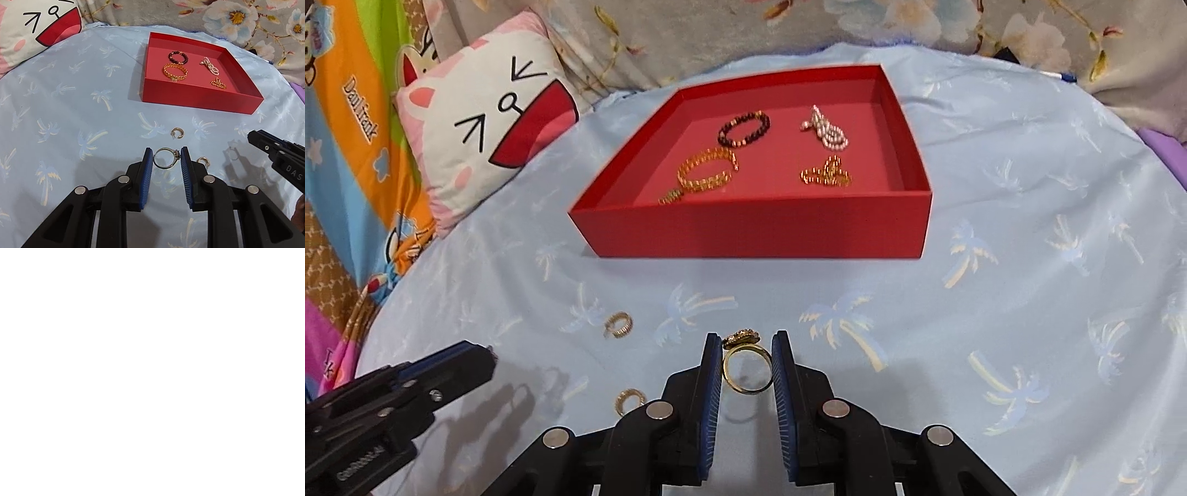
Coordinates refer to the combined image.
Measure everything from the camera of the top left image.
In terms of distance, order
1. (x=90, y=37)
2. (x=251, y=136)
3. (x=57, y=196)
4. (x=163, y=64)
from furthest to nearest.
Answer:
(x=90, y=37), (x=163, y=64), (x=251, y=136), (x=57, y=196)

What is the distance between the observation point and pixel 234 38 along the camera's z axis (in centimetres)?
46.2

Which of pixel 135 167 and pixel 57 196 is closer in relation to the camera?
pixel 135 167

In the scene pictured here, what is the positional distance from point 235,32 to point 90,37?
53.9 centimetres

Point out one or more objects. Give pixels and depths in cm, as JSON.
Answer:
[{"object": "shallow red cardboard tray", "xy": [201, 101], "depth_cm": 24.2}, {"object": "pale blue palm-print sheet", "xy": [70, 111], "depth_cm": 21.1}]

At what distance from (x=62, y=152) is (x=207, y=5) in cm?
58.6

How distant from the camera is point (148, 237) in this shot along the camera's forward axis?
0.123 meters

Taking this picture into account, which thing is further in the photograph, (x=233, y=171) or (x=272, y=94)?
(x=272, y=94)

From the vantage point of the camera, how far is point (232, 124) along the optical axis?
9.60 inches

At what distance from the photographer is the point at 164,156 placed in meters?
0.189

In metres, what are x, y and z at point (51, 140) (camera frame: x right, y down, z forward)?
(-0.145, 0.026, 0.174)

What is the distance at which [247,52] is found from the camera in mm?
460

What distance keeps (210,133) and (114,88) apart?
0.611 ft

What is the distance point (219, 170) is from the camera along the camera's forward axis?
0.604 feet

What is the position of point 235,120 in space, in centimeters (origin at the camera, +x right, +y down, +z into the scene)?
(15.8, -0.4, 25.2)

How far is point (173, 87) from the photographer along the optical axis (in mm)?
220

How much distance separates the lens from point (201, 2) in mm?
363

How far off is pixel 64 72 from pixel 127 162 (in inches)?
9.81
